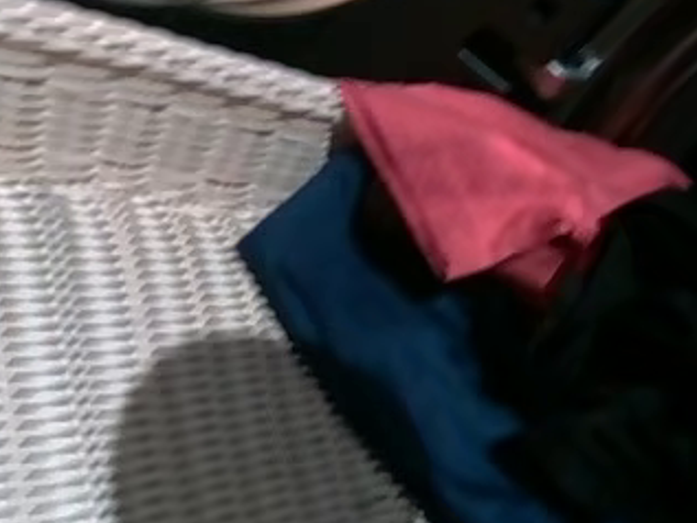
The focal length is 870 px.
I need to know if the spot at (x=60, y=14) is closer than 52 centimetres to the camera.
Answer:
Yes.
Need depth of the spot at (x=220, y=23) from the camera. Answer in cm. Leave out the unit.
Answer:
41
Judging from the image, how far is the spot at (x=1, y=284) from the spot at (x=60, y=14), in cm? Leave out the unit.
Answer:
9
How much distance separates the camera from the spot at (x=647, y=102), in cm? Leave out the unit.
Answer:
39
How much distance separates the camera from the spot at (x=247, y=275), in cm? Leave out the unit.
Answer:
35
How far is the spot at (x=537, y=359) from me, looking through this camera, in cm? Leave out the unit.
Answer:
36
